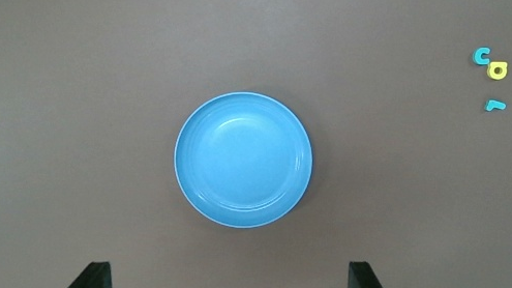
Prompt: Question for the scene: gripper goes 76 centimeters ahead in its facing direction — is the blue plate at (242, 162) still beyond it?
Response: Nope.

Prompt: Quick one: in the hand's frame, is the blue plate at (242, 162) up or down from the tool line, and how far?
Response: Down 3.9 centimeters.

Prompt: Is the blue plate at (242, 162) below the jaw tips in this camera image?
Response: Nope.

